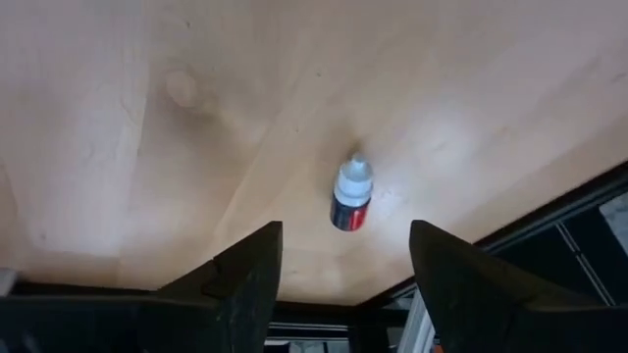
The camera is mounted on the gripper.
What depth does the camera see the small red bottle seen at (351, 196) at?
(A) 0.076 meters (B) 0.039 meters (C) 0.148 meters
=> (C) 0.148 meters
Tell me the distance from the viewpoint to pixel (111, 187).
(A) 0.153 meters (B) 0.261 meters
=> (A) 0.153 meters
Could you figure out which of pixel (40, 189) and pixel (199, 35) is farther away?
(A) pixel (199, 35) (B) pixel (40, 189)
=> (B) pixel (40, 189)
